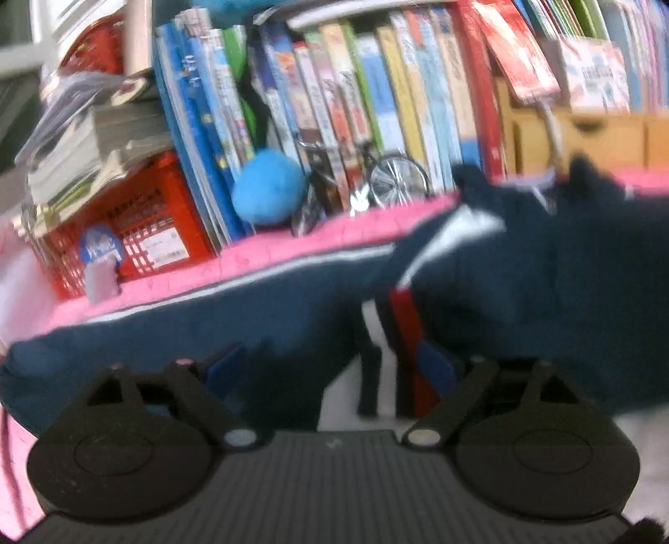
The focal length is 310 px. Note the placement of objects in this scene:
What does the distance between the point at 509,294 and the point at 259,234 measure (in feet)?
0.900

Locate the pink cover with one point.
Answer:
[293, 251]

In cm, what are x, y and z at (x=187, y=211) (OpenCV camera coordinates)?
(-16.3, -6.4, 31.4)

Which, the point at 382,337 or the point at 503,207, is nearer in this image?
the point at 382,337

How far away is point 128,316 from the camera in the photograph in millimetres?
263

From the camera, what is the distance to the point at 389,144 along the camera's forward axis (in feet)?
1.089

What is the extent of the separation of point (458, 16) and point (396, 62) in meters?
0.092

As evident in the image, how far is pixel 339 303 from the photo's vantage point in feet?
0.615

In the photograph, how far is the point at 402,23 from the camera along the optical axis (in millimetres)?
253

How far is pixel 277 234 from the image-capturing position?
0.333 m

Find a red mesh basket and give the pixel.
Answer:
[138, 234]

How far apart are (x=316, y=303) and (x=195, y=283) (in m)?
0.168

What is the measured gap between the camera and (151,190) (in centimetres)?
29.9

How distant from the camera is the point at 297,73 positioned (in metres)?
0.282

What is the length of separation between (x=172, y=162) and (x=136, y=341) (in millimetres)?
187

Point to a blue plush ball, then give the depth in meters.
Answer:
(270, 191), 0.280 meters

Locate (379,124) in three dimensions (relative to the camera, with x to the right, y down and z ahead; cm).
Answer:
(5.2, -16.6, 32.5)

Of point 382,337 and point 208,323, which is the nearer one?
point 382,337

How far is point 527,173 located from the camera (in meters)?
0.288

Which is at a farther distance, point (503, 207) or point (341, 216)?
point (341, 216)

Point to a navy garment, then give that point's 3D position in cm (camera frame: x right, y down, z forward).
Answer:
(251,318), at (-5.6, 3.3, 20.4)
